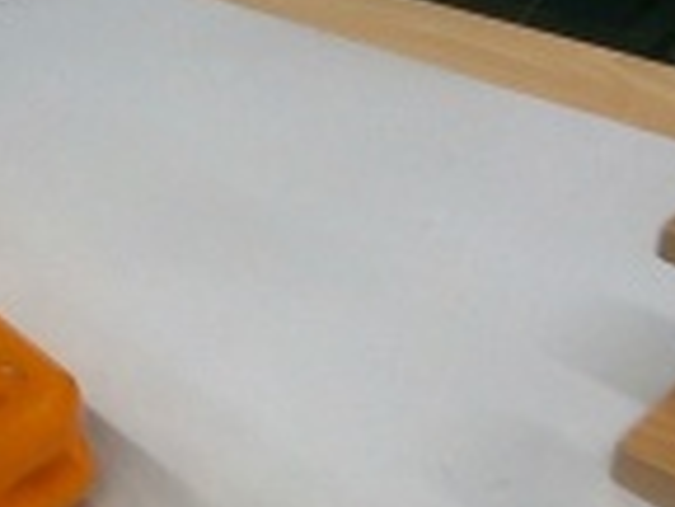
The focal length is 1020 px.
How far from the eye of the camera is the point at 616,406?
1.022 ft

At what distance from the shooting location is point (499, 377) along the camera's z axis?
0.32 meters

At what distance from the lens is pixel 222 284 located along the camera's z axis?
1.211 ft

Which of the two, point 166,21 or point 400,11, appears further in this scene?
point 400,11

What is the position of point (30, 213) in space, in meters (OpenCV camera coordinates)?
(-0.127, -0.017, 0.415)

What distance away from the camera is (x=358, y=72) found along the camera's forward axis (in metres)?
0.50

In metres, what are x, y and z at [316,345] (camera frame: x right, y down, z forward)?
(-0.007, 0.031, 0.340)

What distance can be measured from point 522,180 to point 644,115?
111 mm

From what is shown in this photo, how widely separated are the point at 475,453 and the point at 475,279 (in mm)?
84

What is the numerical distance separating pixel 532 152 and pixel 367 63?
11.2 cm

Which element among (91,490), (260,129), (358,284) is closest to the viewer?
(91,490)

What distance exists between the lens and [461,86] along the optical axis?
0.48m

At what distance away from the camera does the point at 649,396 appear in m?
0.32

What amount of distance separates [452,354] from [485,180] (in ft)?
0.34

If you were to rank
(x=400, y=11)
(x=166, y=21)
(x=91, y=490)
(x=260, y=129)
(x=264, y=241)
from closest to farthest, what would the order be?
1. (x=91, y=490)
2. (x=264, y=241)
3. (x=260, y=129)
4. (x=166, y=21)
5. (x=400, y=11)

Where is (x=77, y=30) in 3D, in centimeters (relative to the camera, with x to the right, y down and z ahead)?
(-14.6, -12.4, 56.6)

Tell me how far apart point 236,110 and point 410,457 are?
22.9 cm

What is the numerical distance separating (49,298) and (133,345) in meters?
0.05

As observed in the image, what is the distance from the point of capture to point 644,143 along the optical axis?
1.425 ft

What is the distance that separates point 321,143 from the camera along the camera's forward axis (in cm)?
44.9

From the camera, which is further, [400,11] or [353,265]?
[400,11]

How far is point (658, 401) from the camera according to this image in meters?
0.31

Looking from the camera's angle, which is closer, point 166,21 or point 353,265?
point 353,265
